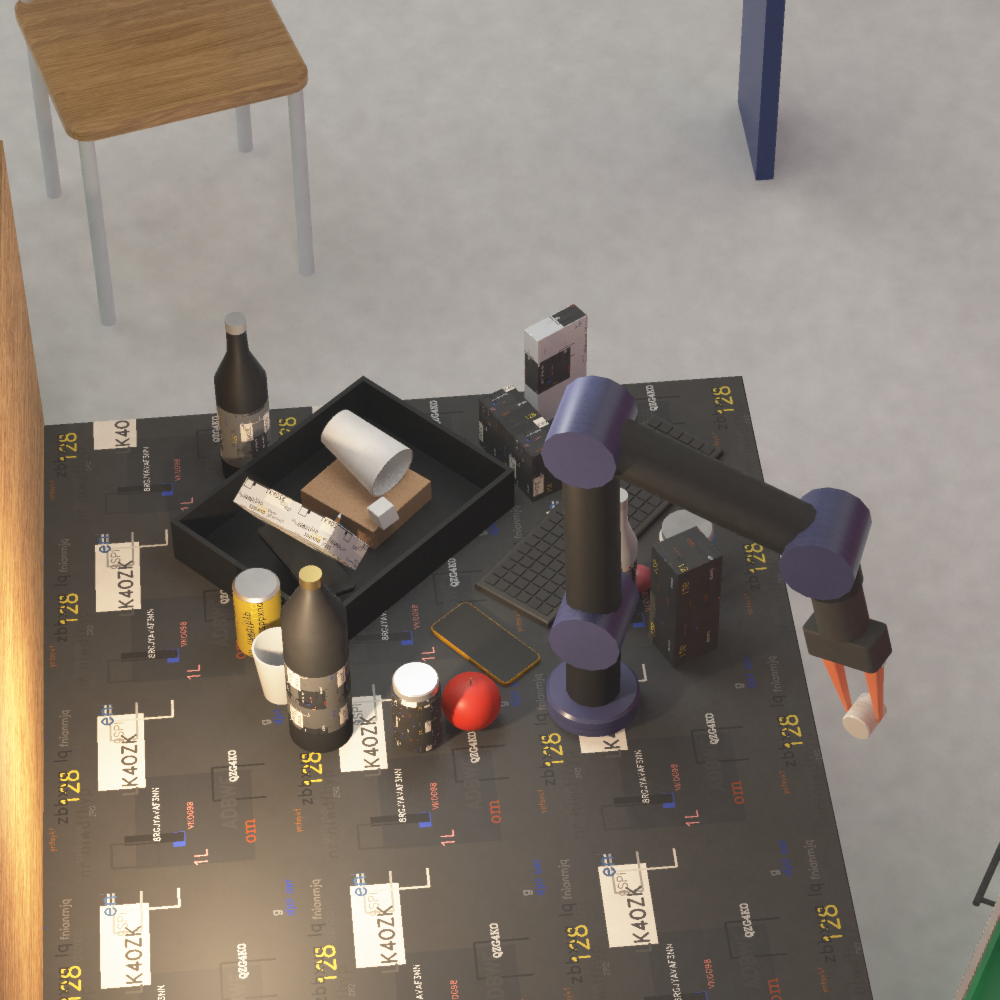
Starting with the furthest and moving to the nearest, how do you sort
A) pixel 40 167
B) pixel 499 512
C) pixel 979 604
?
pixel 40 167, pixel 979 604, pixel 499 512

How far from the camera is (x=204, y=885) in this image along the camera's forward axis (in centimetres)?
438.4

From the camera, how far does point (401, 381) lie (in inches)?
234.41

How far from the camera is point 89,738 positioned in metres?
4.562

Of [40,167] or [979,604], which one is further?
[40,167]

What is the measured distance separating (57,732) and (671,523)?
2.964 ft

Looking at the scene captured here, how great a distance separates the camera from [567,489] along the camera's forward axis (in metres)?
4.270

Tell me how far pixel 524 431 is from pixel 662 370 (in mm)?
1165

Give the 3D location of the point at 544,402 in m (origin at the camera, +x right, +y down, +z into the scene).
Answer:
(0.066, -0.145, 4.955)

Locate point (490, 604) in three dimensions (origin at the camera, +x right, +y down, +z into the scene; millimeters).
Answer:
(-13, 148, 4730)

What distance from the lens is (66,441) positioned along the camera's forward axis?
195.54 inches

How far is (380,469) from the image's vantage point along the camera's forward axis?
475.8 centimetres

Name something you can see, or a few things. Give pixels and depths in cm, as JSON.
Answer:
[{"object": "cup", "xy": [367, 452], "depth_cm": 477.3}, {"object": "box", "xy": [685, 596], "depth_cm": 454.7}]

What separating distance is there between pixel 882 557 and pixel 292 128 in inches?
50.86

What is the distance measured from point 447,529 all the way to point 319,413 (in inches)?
11.66

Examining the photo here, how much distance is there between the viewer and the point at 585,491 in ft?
13.951

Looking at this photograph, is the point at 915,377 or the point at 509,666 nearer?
the point at 509,666

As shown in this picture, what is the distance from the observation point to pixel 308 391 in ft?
19.481
